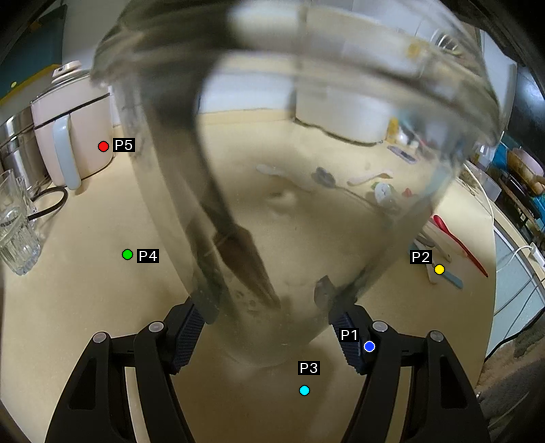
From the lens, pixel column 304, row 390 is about 10.4cm away.
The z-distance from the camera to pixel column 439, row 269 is 18.5cm.
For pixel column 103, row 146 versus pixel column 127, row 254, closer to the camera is pixel column 127, row 254.
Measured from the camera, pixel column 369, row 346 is 6.9cm away.
